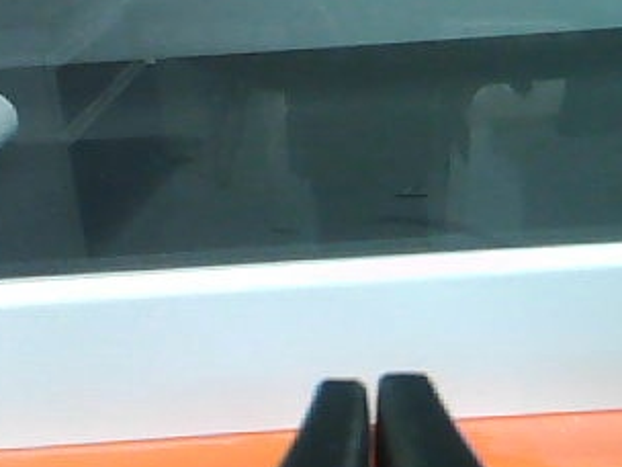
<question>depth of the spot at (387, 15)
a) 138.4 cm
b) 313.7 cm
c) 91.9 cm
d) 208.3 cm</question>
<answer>c</answer>
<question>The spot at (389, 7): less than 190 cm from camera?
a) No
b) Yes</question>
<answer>b</answer>
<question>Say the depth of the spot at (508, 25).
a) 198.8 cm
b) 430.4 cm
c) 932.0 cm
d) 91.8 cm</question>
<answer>d</answer>
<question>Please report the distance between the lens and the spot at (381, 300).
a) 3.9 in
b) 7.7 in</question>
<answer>b</answer>
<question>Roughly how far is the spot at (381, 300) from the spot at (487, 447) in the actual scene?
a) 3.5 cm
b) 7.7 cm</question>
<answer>a</answer>
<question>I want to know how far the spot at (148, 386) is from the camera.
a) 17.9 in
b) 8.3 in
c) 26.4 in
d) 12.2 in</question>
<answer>b</answer>
